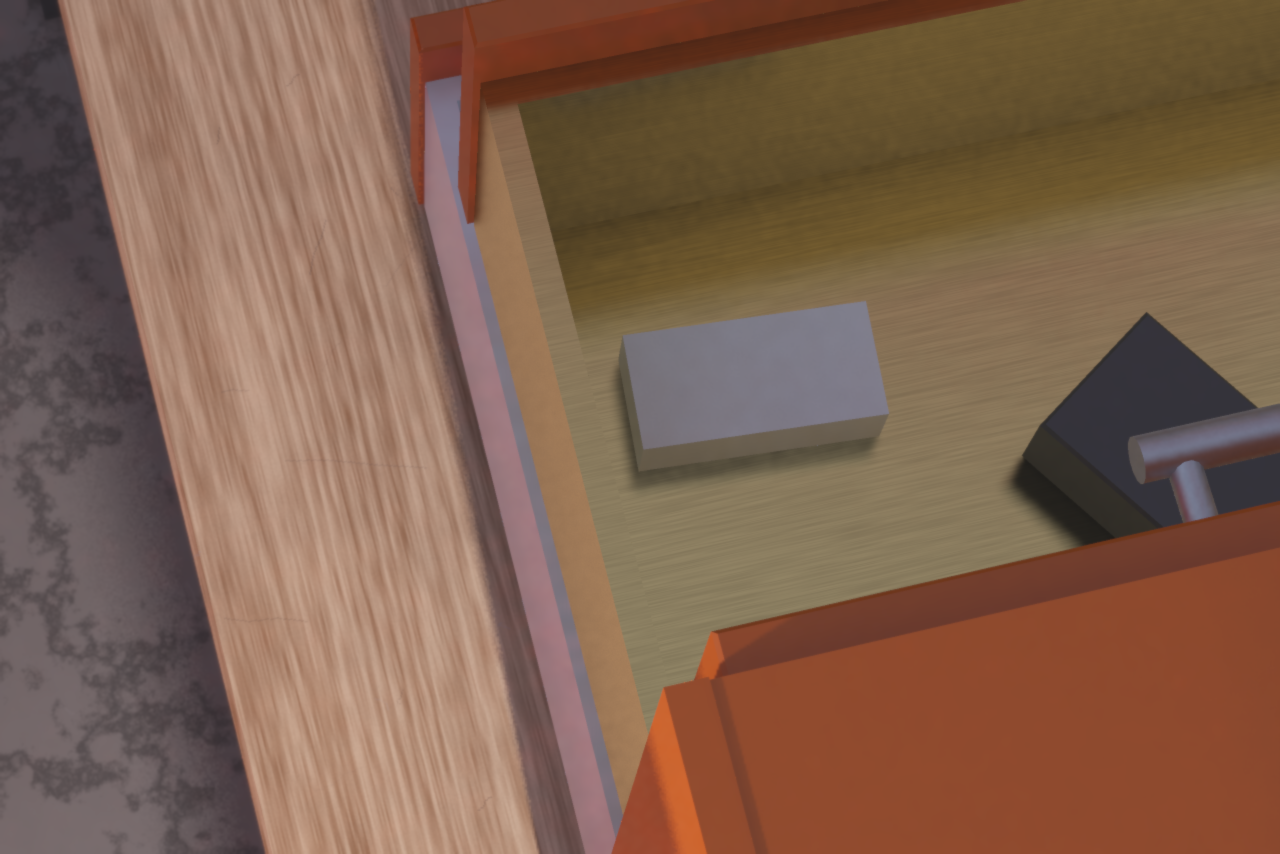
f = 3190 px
viewer distance to the block at (752, 385): 0.89 m
viewer distance to the spot at (1035, 607): 0.62 m
viewer distance to the spot at (407, 435): 1.06 m
viewer distance to the spot at (42, 259): 2.01 m
viewer distance to the spot at (855, 568): 0.90 m
viewer distance to the spot at (459, 63): 0.97 m
the spot at (1191, 581) distance from lens: 0.63 m
